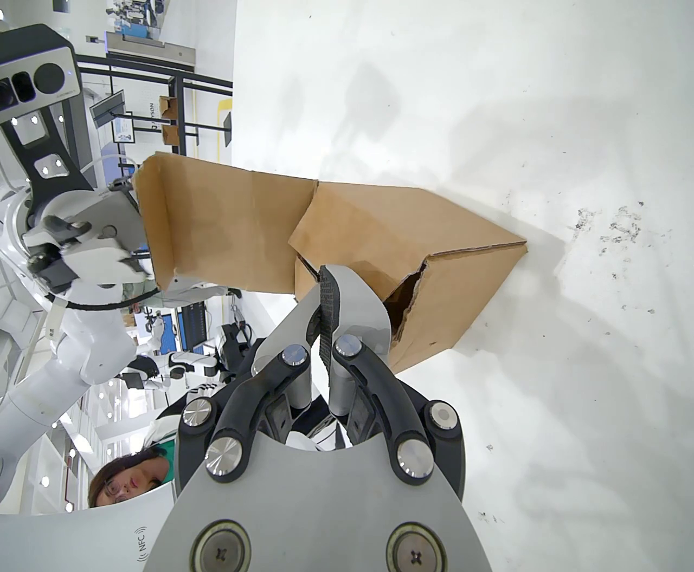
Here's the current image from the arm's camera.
Query: Which one is less deep in the scene, the spot at pixel <296, 345> or the spot at pixel <147, 47>?
Result: the spot at pixel <296, 345>
Query: Give the depth of the spot at pixel <473, 489> relative to the camera. Roughly is fine. Spell it out.
Result: one hundred seventy-four millimetres
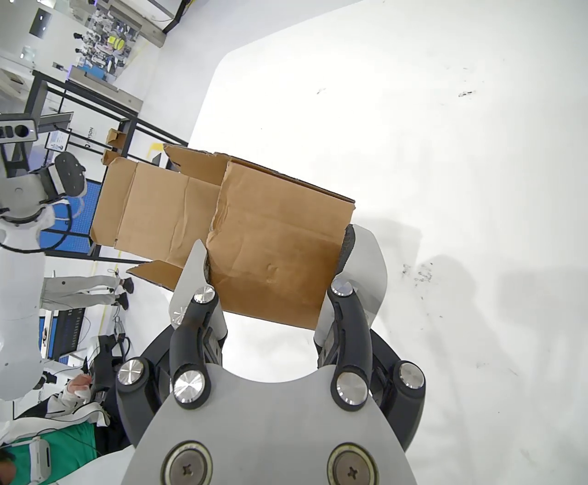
Query: Which one is less deep in the scene, the spot at pixel <341, 19> or the spot at pixel <64, 269>?
Result: the spot at pixel <341, 19>
Query: Give the depth of the spot at pixel <307, 22> relative to the camera. Roughly is fine. Spell it out.
Result: three hundred thirty-six millimetres
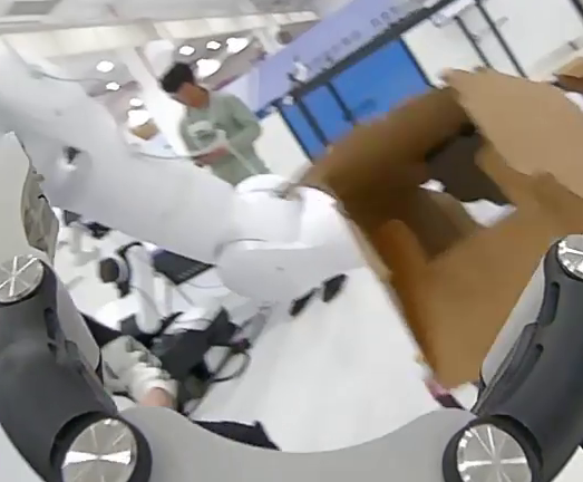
Query: Which one is less deep in the scene, the spot at pixel <74, 113> or the spot at pixel <147, 449>?
Result: the spot at pixel <147, 449>
Query: Give the depth of the spot at pixel <563, 292> relative to the camera. Roughly is fine. Spell it out.
Result: seventy-seven millimetres
